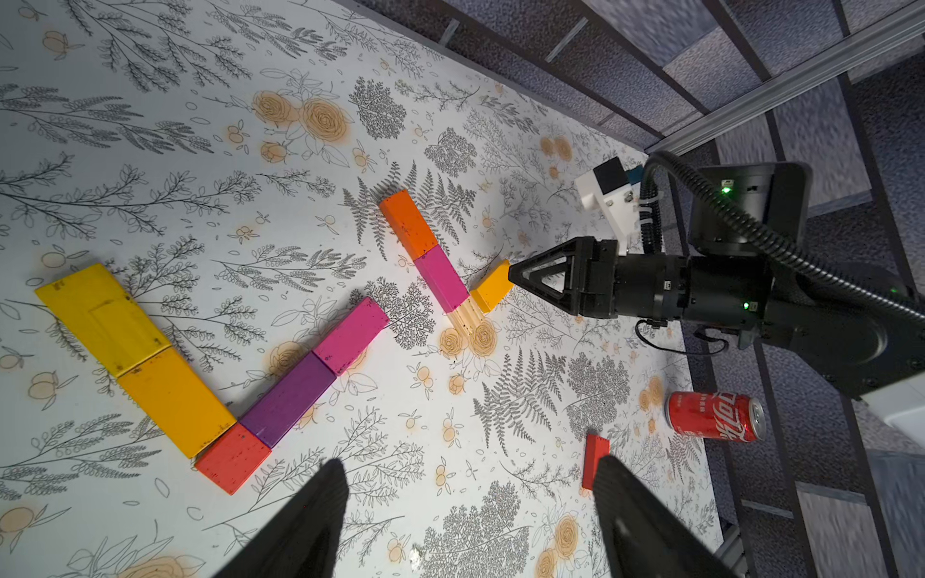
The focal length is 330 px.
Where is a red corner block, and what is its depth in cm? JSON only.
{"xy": [232, 458], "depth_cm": 20.9}
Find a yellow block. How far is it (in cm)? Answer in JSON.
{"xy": [102, 318], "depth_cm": 18.8}
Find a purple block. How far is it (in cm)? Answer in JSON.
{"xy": [288, 398], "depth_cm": 23.3}
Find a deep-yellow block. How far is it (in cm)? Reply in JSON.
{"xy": [175, 400], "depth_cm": 19.8}
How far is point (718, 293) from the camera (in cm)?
25.3
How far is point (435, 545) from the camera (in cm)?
28.8
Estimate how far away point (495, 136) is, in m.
0.433
